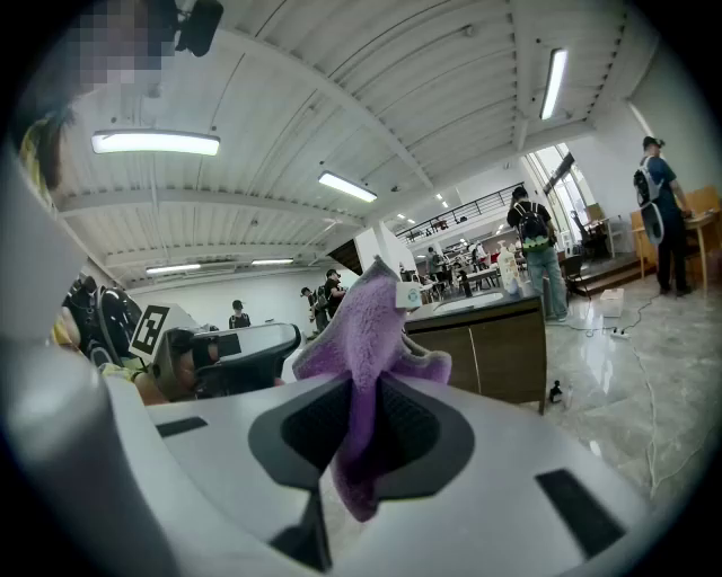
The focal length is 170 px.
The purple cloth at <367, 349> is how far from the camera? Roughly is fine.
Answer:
The purple cloth at <367, 349> is at a depth of 10 cm.
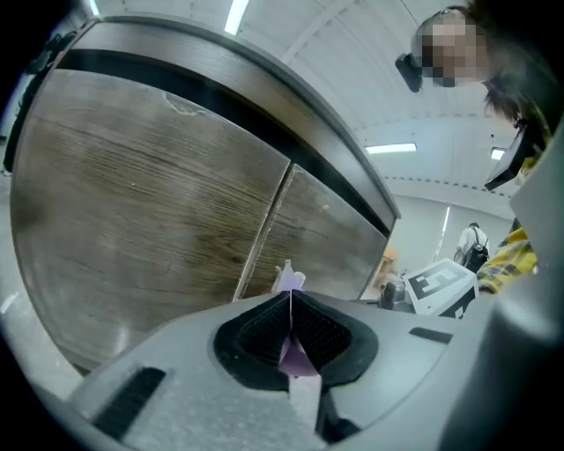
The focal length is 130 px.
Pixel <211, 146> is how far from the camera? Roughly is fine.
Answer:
Pixel <211, 146> is at a depth of 10 cm.
